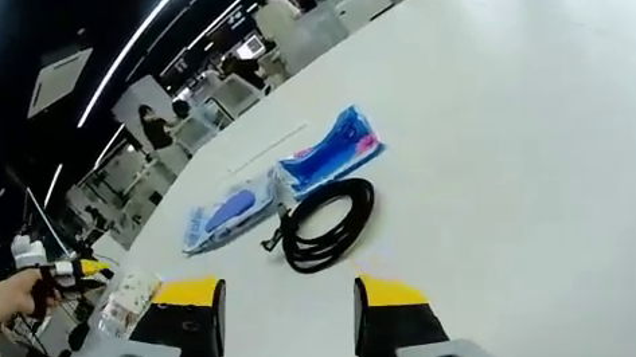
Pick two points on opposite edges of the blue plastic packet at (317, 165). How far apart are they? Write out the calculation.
True size ~ 13.2 cm
Opposite edges: (288, 189), (368, 126)
Apparent size = sqrt((368 - 288)**2 + (189 - 126)**2) = 102 px
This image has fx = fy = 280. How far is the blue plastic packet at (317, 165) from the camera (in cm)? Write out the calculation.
Depth = focal length * true size / apparent size = 280 * 13.2 / 102 = 36.2 cm
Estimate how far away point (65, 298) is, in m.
0.356
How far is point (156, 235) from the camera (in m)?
0.723
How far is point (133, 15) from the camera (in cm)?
339.4
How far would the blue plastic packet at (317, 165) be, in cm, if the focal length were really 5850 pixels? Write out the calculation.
Depth = focal length * true size / apparent size = 5850 * 13.2 / 102 = 757.1 cm
